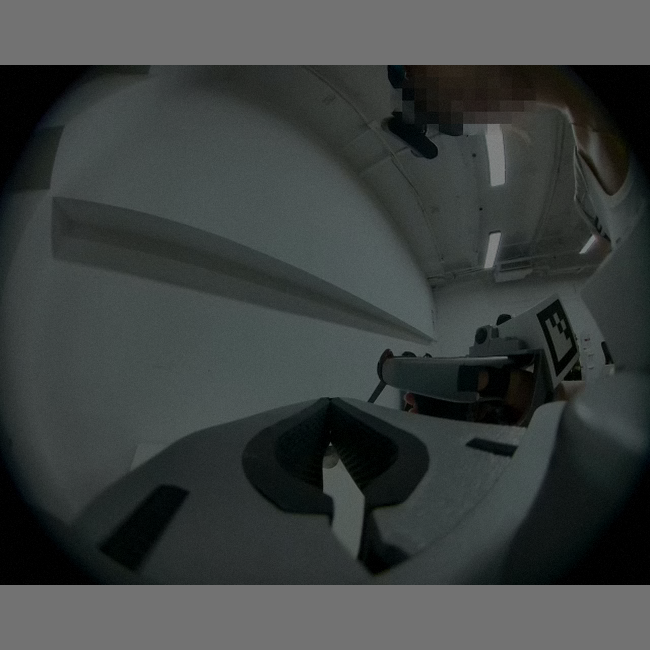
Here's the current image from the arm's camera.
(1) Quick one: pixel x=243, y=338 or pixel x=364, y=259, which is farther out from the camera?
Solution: pixel x=364, y=259
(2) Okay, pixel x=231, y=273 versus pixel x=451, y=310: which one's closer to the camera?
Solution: pixel x=231, y=273
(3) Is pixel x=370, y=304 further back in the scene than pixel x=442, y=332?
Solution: No.
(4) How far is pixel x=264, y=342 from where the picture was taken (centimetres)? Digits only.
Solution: 66.0
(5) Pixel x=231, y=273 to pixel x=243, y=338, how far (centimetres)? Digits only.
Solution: 28.6
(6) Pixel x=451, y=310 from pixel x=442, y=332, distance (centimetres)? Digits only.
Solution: 71.2
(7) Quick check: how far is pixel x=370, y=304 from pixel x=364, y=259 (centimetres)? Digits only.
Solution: 34.9
